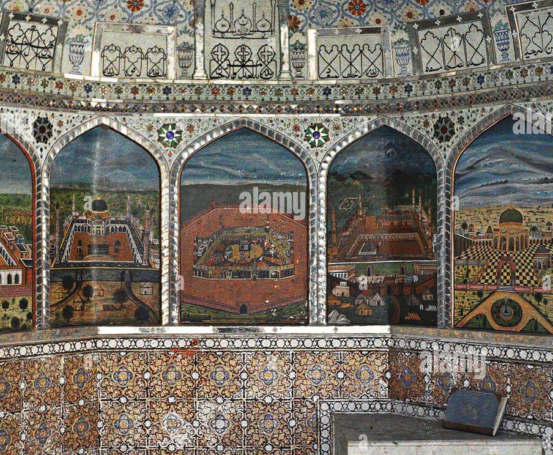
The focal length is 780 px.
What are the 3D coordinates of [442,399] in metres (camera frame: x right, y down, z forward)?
(1.60, 1.65, 7.50)

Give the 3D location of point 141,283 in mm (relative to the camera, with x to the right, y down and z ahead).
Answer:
(-1376, 568, 7896)

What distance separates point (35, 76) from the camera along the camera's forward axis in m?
7.45

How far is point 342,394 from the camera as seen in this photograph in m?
7.80

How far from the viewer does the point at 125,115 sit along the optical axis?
7842mm

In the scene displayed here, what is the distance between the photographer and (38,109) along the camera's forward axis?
7.49 metres

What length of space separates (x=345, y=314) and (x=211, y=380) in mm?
1508

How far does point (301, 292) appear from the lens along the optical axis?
7990 mm

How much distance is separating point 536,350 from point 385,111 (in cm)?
274

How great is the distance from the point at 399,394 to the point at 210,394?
6.20ft

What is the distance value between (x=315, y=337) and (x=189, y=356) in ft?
4.19

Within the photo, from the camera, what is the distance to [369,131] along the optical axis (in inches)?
313

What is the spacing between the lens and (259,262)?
7.99 m

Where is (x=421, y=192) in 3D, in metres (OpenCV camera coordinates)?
(1.45, -0.35, 7.82)

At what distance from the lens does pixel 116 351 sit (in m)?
7.72

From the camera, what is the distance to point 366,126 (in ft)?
26.1

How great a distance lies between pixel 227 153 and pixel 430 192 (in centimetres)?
209

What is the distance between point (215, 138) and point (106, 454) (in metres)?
3.32
